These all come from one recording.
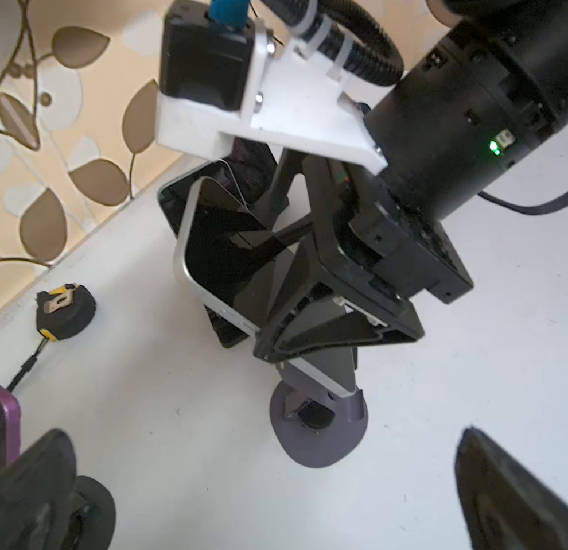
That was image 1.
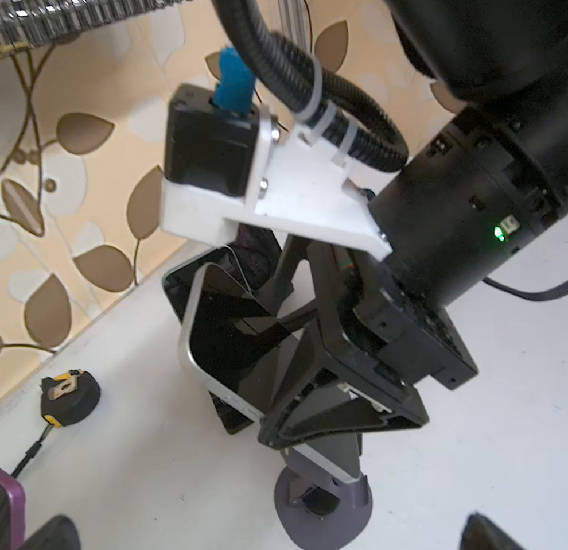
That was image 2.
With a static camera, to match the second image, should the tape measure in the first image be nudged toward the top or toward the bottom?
toward the bottom

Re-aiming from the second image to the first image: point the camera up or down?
down

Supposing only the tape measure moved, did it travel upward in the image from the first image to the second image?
no

